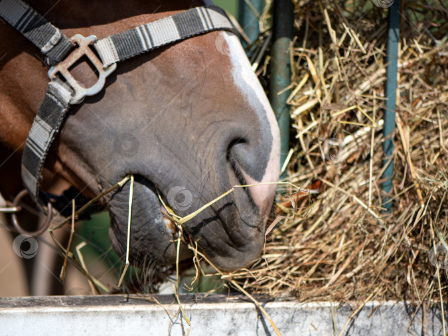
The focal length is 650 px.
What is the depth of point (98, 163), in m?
0.529
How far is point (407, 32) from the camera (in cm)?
62.7
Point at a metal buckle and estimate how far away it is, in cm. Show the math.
Location: (73, 60)
Edges: (79, 102), (81, 35)
Apparent size = √((81 - 79)² + (102 - 35)²) = 67 px
True size ≈ 5.3 cm
Depth = focal length · true size / apparent size = 650 · 5.3 / 67 = 51.4 cm
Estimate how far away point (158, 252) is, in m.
0.536
